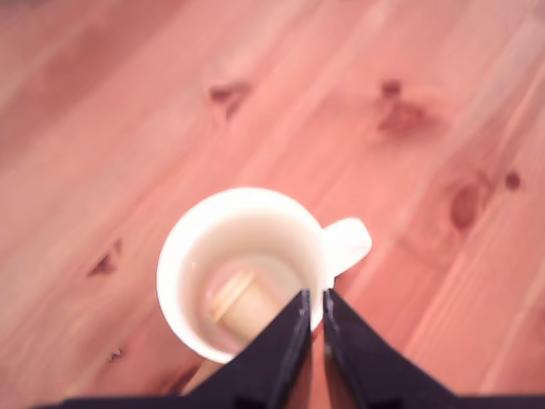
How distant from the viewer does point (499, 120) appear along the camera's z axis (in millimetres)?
343

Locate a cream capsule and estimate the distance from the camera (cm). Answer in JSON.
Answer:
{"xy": [237, 303], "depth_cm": 26.1}

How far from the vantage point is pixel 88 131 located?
1.131ft

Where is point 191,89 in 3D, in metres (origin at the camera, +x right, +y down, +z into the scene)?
(-0.060, -0.087, 0.358)

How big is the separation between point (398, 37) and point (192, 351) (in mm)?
282

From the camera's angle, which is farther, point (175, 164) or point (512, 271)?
point (175, 164)

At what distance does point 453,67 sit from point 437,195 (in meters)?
0.113

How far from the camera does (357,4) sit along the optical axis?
38.9 centimetres

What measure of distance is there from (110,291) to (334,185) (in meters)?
0.160

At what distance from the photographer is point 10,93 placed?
35.9 centimetres

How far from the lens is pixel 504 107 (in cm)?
34.8

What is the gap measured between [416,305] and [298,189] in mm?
108

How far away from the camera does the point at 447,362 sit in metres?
0.277

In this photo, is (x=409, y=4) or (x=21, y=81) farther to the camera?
(x=409, y=4)

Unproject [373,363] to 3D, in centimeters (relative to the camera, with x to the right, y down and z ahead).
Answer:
(1.8, 2.9, 8.6)

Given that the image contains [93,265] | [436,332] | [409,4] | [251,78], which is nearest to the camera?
[436,332]

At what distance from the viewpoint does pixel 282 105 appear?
35.2 centimetres

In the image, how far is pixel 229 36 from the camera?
0.378m
